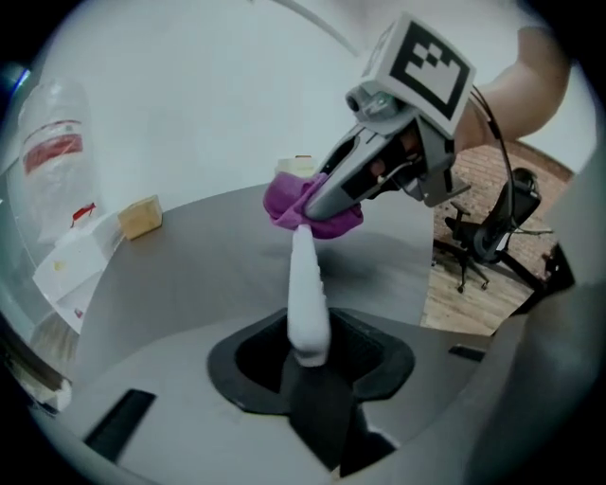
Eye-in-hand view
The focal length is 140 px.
Euclidean the remote control @ column 307, row 294–the spot at pixel column 233, row 123 = 802 millimeters.
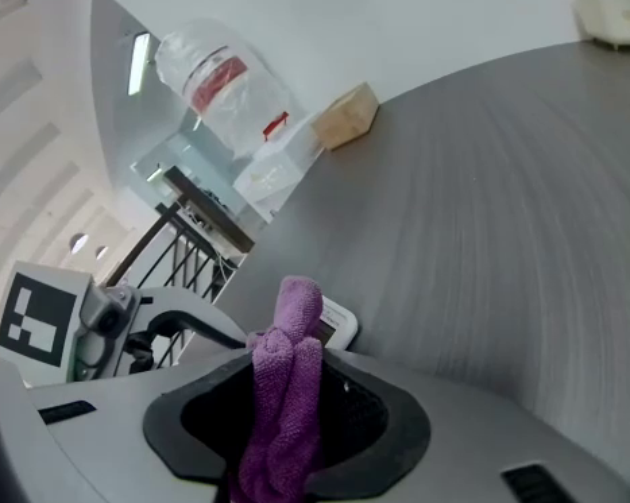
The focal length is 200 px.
Euclidean the cloth @ column 286, row 426–the spot at pixel column 466, row 302 = 121 millimeters.
